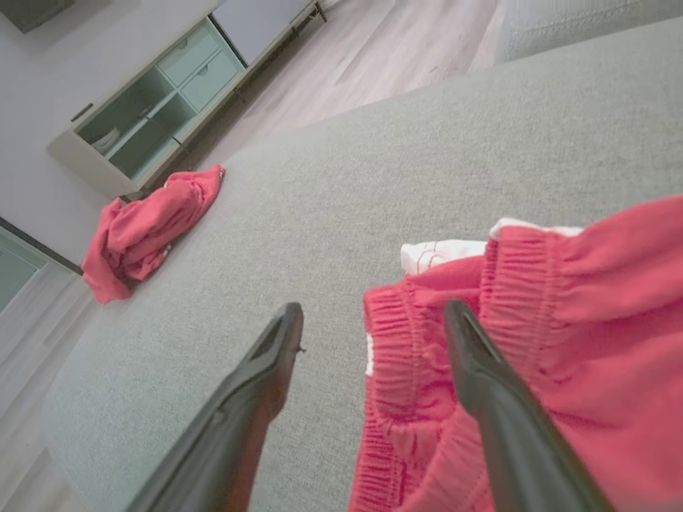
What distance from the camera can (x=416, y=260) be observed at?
0.529 feet

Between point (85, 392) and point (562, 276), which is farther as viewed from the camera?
point (85, 392)

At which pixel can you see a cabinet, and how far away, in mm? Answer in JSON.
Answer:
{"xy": [147, 121], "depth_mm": 1935}

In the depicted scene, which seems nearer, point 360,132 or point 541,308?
point 541,308

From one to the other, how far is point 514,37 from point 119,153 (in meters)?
1.946

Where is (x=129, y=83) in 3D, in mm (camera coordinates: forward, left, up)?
(1801, 1016, 829)

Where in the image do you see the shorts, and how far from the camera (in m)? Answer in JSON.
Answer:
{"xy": [659, 319], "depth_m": 0.080}

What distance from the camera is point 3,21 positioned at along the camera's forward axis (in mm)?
1691

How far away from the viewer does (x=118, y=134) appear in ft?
6.046

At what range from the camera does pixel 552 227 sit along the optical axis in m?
0.164

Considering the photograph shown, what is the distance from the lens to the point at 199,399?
242 millimetres

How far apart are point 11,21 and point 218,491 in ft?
8.024

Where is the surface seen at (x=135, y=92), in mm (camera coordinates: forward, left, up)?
(1902, 1045, 832)

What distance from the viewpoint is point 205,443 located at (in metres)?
0.063

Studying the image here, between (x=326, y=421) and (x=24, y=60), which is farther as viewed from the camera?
(x=24, y=60)

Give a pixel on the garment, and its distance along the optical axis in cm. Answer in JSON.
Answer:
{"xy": [147, 227], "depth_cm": 40.2}

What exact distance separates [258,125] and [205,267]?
181.8cm

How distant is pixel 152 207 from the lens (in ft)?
1.372

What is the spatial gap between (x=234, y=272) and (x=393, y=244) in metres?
0.156

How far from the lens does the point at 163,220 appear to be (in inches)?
16.20
